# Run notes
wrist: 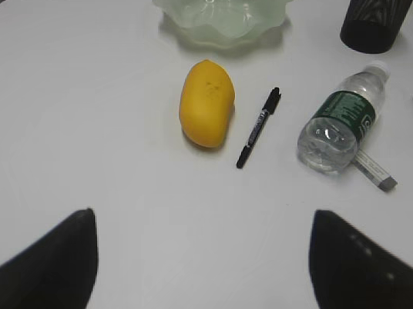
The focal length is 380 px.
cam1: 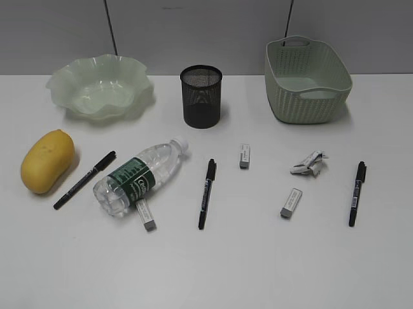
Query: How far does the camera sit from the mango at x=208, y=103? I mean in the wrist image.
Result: 42.9 cm.
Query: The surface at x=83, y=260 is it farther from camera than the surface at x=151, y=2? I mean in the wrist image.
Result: No.
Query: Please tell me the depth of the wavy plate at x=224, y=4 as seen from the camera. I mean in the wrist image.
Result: 64.7 cm.
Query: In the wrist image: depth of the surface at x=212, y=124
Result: 42.1 cm.
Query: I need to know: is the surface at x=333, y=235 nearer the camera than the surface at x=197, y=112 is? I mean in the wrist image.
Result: Yes.
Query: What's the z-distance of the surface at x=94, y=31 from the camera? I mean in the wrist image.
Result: 59.8 cm.
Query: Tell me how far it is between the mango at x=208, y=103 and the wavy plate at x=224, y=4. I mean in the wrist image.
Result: 30.0 cm.
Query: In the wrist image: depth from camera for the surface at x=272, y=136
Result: 46.5 cm.
